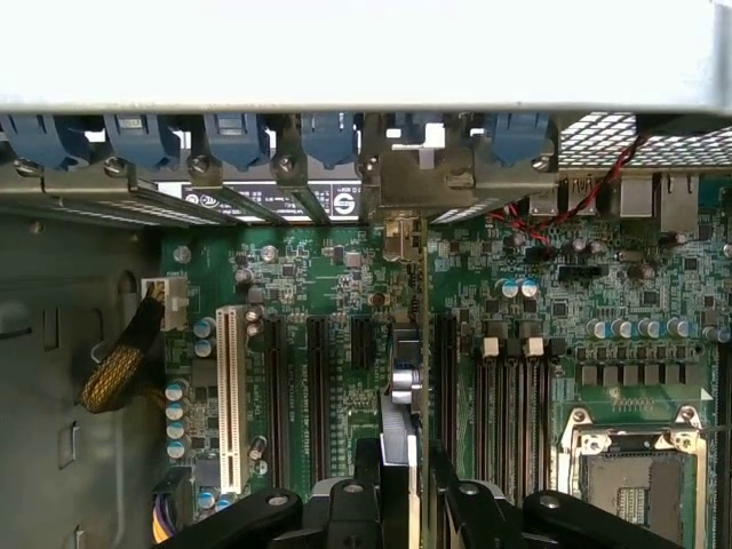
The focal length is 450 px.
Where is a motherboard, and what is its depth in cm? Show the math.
Pixel: (580, 383)
Endpoints: (168, 377), (722, 363)
Span in the image = √((722 − 168)² + (377 − 363)²) = 554 px
Physical span ≈ 27.5 cm
Depth = focal length × physical span ÷ span in the image = 450 × 27.5 ÷ 554 = 22.3 cm
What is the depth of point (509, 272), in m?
0.220
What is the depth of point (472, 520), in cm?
8.3
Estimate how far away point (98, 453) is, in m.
0.174
